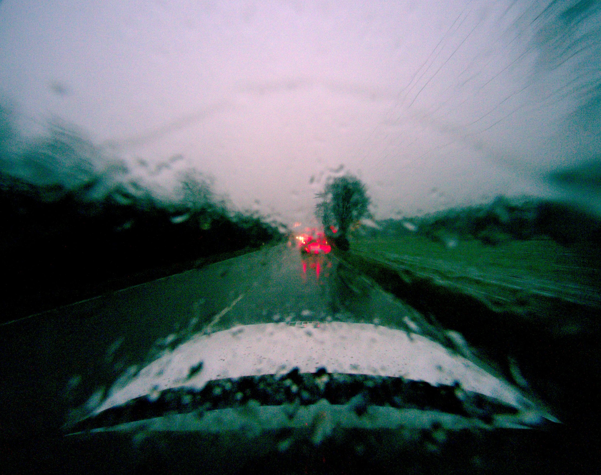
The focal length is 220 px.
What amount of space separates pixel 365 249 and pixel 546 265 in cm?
1100

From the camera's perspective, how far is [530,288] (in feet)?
13.9

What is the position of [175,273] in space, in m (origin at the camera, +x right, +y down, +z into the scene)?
(-5.78, 1.64, 10.05)

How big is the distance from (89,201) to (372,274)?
48.4 feet

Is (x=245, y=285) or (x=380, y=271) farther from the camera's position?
(x=380, y=271)

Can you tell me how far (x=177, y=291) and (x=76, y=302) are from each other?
2.14m

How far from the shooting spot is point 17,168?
8.76 m

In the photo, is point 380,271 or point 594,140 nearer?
point 594,140

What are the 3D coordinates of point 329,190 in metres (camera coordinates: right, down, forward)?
(3.59, -6.50, 32.46)

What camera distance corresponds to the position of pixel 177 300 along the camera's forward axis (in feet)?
18.6

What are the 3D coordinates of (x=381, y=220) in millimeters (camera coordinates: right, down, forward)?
(5147, -1027, 15136)

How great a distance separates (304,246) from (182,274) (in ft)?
33.6

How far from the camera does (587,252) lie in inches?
143

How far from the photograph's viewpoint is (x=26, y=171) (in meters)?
8.63

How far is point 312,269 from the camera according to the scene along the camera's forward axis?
18.5 m

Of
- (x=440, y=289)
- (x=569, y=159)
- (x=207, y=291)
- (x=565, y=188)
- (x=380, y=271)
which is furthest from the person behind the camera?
(x=380, y=271)

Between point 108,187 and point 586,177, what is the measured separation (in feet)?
57.5

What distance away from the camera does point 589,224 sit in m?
3.64

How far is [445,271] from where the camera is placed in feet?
61.2

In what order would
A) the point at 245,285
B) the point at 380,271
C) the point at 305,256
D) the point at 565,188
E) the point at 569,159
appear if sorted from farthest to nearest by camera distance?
the point at 305,256 → the point at 380,271 → the point at 245,285 → the point at 569,159 → the point at 565,188

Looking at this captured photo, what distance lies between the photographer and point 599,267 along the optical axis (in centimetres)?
346

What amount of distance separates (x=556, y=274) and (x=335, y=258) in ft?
38.8

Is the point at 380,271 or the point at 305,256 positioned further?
the point at 305,256
